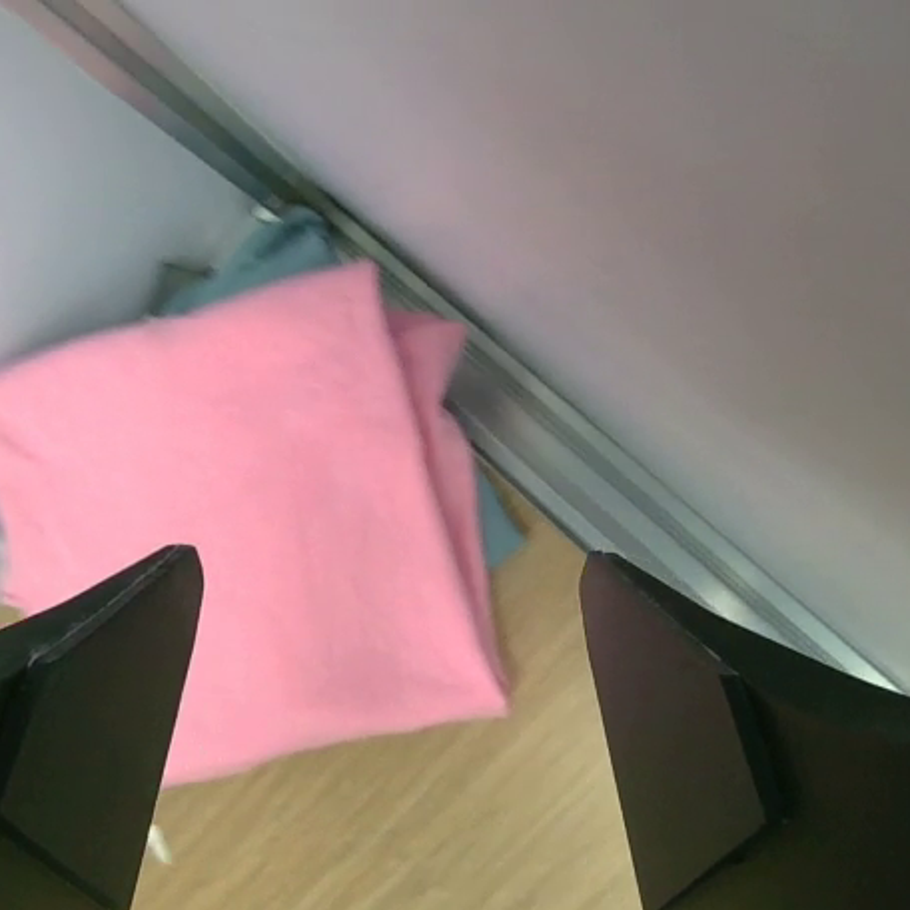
(1) Estimate the left/right move needed to align the gripper with the metal rail.
Solution: 8.1 centimeters right or so.
(2) Estimate the left/right move needed to align the gripper with the grey-blue t-shirt at pixel column 280, row 250.
Solution: 5.9 centimeters left or so.
(3) Estimate the left/right move needed to align the gripper with the pink t-shirt at pixel column 236, row 509.
Solution: 7.5 centimeters left or so.
(4) Going 11 centimeters along the direction the fingers point: short of the grey-blue t-shirt at pixel column 280, row 250 still?
Solution: Yes
